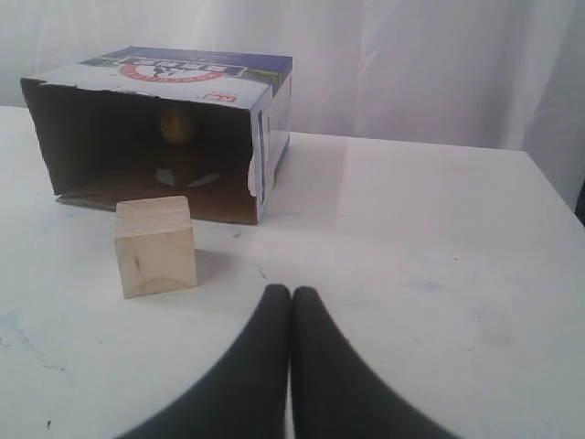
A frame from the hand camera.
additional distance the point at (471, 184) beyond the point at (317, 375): 52.0 centimeters
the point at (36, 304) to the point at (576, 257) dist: 50.6 centimeters
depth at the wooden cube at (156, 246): 36.9 centimeters
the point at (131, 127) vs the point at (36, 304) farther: the point at (131, 127)
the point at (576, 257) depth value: 46.0 centimeters
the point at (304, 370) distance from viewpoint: 8.0 centimeters
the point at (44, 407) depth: 29.5 centimeters
